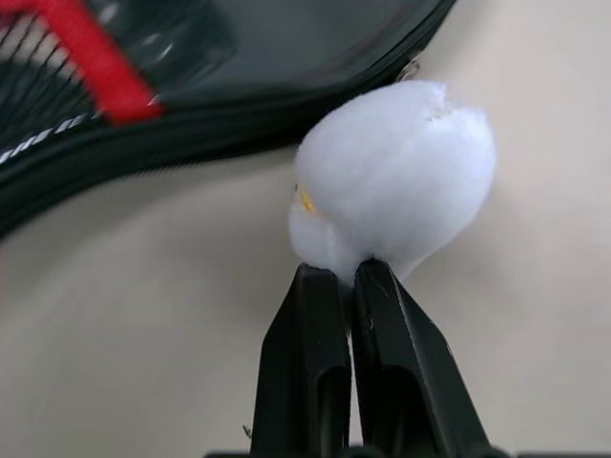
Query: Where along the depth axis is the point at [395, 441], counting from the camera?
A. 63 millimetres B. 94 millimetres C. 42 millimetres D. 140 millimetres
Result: A. 63 millimetres
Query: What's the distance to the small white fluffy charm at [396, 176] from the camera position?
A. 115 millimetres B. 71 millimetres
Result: B. 71 millimetres
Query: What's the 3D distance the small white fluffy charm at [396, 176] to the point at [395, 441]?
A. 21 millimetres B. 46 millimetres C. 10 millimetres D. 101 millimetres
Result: B. 46 millimetres
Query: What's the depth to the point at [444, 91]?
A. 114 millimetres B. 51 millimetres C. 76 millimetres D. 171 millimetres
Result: C. 76 millimetres
